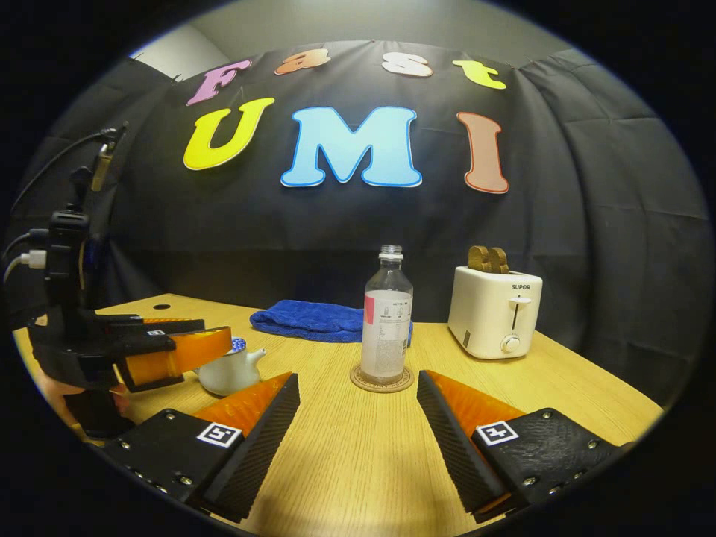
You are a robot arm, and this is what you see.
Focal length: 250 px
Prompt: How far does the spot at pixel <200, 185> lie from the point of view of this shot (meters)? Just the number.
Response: 0.563

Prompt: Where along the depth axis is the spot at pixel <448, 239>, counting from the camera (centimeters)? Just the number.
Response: 54.9

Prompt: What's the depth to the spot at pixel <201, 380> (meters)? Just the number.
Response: 0.200

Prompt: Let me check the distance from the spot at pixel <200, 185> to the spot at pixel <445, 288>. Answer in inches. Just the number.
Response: 30.8

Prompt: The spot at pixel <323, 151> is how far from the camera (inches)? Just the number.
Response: 21.3

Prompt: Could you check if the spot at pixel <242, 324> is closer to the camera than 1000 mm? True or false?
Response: True.

